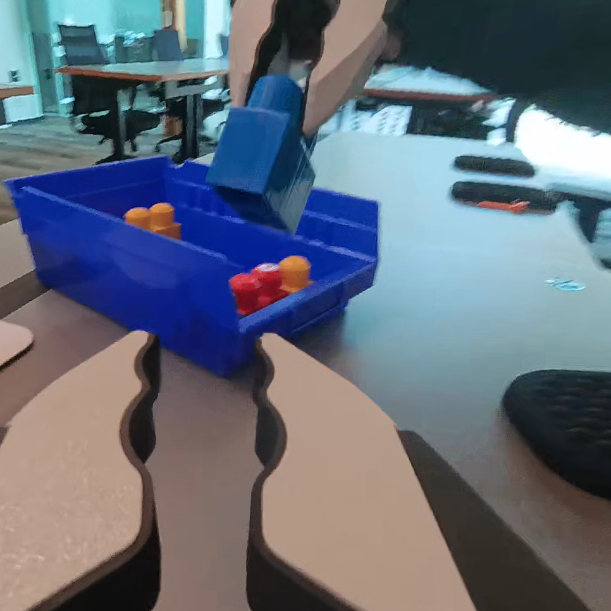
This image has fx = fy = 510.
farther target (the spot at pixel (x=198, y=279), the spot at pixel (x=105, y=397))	The spot at pixel (x=198, y=279)
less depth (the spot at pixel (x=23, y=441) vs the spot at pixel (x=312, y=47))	The spot at pixel (x=23, y=441)
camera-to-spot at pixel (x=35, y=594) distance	2.1 inches
